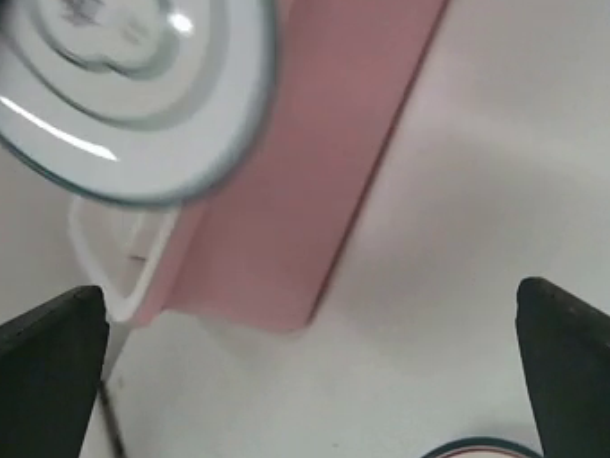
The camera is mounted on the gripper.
Is pixel x=17, y=27 nearer to the camera than pixel x=366, y=270, or the other way round?
(1) pixel x=17, y=27
(2) pixel x=366, y=270
(1) pixel x=17, y=27
How much distance separates the camera from pixel x=368, y=146?
(1) 54.3 centimeters
(2) 147.9 centimeters
(3) 244.0 centimeters
(4) 89.6 centimeters
(1) 54.3 centimeters
Depth to pixel x=469, y=349, please.
(1) 83.5 centimeters
(2) 169.1 centimeters
(3) 41.3 centimeters
(3) 41.3 centimeters
